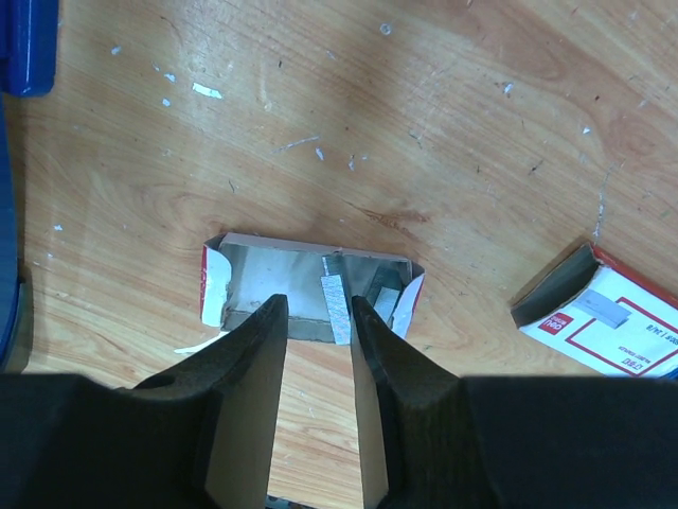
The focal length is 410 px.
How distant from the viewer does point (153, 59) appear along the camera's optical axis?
4.61 inches

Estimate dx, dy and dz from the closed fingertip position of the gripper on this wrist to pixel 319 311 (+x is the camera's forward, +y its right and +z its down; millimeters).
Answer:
(12, 0, 4)

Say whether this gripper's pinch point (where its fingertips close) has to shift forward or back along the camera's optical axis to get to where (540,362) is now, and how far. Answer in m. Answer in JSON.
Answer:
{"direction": "forward", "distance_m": 0.035}

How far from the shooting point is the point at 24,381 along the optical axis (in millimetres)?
33

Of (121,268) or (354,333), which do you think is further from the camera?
(121,268)

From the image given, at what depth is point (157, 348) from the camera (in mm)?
183

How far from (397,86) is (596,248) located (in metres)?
0.093

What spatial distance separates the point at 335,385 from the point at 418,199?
10.2 centimetres

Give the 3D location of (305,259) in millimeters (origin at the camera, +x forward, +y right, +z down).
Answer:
(148, -11, 3)

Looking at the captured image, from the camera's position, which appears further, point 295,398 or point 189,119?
point 295,398

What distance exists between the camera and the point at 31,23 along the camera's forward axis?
10.6 centimetres

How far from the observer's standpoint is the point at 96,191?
140 mm

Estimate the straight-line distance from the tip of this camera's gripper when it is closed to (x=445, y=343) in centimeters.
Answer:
6.4

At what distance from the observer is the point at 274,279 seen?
15.3 cm

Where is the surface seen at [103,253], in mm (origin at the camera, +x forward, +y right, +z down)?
(155, -88, 1)

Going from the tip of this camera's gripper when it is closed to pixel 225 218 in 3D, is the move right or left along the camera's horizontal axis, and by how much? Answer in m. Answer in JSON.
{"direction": "left", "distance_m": 0.033}

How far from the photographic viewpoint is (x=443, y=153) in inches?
5.16

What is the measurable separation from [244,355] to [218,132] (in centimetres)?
7.3

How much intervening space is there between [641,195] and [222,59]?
142 millimetres

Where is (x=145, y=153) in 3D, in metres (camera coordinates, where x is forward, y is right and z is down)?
(0.133, -0.061, -0.032)

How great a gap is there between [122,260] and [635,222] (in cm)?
18.8

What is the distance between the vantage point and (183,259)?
0.510ft

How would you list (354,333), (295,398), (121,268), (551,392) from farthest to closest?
(295,398)
(121,268)
(354,333)
(551,392)

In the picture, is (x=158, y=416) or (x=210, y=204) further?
(x=210, y=204)

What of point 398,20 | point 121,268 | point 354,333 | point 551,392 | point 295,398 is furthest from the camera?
point 295,398

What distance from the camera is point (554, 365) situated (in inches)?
7.30

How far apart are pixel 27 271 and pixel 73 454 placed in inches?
6.32
